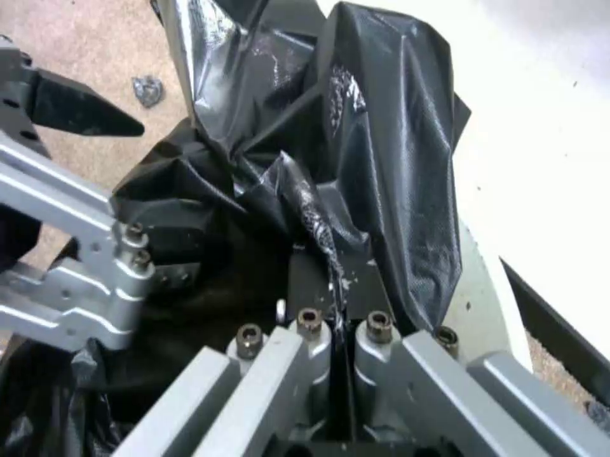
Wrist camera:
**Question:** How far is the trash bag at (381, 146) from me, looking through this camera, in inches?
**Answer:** roughly 5.4 in

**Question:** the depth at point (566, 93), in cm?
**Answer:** roughly 34.4 cm

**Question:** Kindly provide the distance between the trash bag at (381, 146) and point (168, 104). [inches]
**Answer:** roughly 21.4 in

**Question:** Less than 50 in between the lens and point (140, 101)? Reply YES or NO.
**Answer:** YES

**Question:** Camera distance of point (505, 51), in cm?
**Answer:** roughly 36.3 cm

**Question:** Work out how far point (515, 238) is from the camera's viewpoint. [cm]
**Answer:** roughly 47.1 cm

